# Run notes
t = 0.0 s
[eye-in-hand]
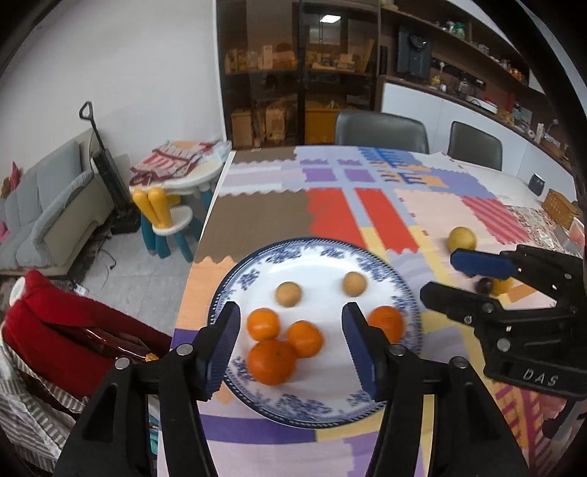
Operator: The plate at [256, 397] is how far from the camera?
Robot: Maybe 152 millimetres.
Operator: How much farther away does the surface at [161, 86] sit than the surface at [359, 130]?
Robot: About 405 millimetres further away.
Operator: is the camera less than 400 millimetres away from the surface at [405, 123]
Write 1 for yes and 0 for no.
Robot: 0
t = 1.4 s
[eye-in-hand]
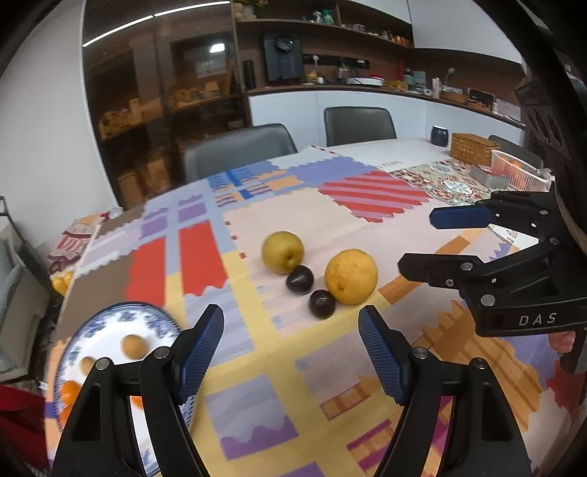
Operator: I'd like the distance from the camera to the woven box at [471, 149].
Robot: Close to 527 millimetres.
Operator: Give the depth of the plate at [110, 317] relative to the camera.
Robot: 204 millimetres or so.
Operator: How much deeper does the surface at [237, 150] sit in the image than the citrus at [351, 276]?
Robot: Roughly 440 millimetres farther from the camera.
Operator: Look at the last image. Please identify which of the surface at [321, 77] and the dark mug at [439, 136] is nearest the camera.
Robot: I'd say the dark mug at [439, 136].
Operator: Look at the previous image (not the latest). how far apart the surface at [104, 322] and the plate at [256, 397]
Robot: ~268 millimetres
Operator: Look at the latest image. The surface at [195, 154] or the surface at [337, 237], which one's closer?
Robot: The closer one is the surface at [337, 237].
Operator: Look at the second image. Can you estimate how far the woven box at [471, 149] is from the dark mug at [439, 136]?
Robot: Just about 235 millimetres.
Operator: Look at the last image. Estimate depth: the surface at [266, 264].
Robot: Approximately 243 millimetres.
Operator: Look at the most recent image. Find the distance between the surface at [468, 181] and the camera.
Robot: Looks like 442 millimetres.
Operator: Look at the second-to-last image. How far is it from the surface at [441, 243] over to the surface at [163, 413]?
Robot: Estimated: 376 millimetres.
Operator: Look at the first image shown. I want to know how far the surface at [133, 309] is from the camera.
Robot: Somewhere near 990 millimetres.
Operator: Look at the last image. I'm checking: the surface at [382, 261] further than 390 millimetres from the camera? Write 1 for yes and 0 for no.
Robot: 0
